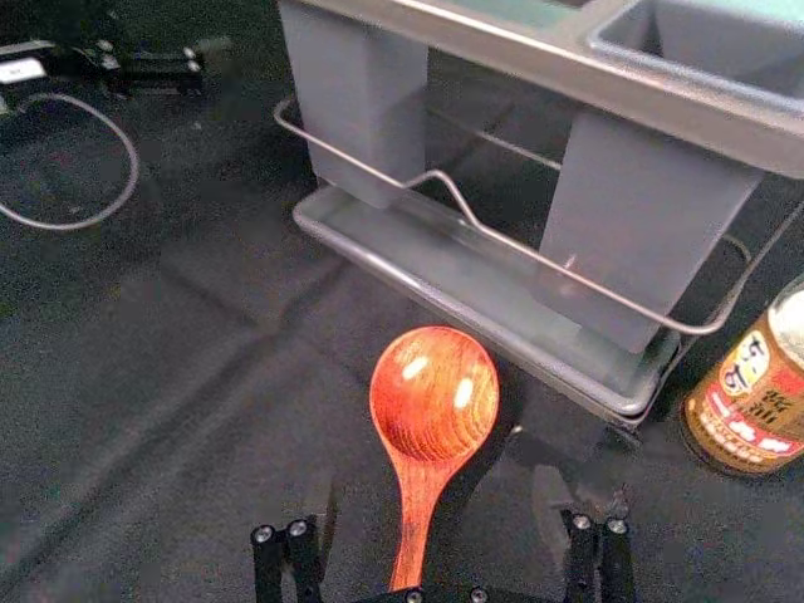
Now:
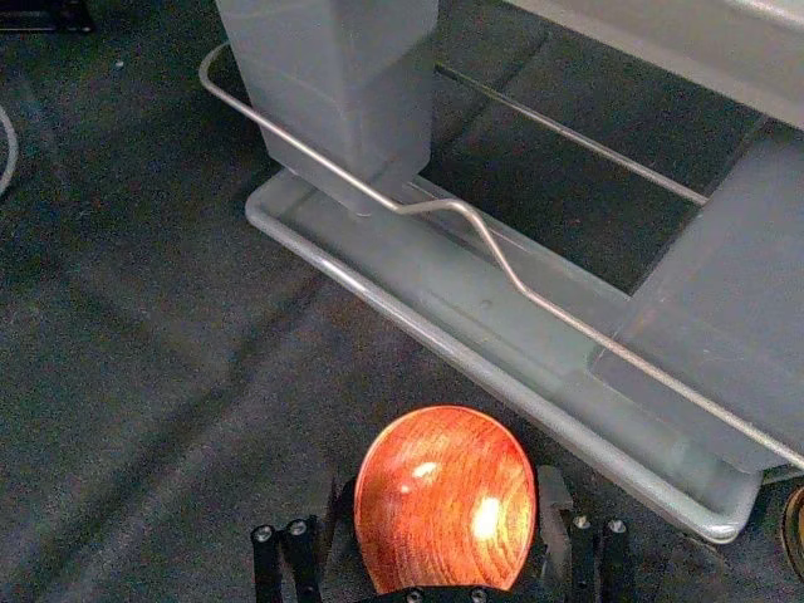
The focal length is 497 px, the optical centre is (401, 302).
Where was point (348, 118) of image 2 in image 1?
[370, 134]
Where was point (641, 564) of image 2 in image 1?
[579, 445]
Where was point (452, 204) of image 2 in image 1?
[436, 173]
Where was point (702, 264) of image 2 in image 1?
[567, 187]
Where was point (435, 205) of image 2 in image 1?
[425, 176]
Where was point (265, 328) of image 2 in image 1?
[305, 294]
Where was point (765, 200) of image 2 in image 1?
[581, 140]
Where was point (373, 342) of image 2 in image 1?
[384, 303]
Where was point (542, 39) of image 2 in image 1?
[511, 107]
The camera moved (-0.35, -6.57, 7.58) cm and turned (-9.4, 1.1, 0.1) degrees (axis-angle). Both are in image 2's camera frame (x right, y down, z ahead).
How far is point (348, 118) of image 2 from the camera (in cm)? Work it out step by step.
Match in image 1: (370, 134)
Lens distortion: small
Corrected for the turn = (370, 134) rotated by (9.4, -1.1, -0.1) degrees = (357, 37)
Parallax in y = 37 - 118 = -81 px
Pixels from centre = 37 - 302 = -265 px
Depth = (focal length * move down - pixels from centre * move ahead) / parallax = (497 * (-6.57) - (-265) * 7.58) / (-81) = (-3265.29 - (-2008.7)) / (-81) = -1256.59 / (-81) = 15.5 cm
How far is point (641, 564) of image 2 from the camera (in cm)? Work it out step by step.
Match in image 1: (579, 445)
Lens distortion: small
Corrected for the turn = (579, 445) rotated by (9.4, -1.1, -0.1) degrees = (563, 359)
Parallax in y = 359 - 564 = -205 px
Pixels from centre = 359 - 302 = 57 px
Depth = (focal length * move down - pixels from centre * move ahead) / parallax = (497 * (-6.57) - 57 * 7.58) / (-205) = (-3265.29 - 432.06) / (-205) = -3697.35 / (-205) = 18.0 cm
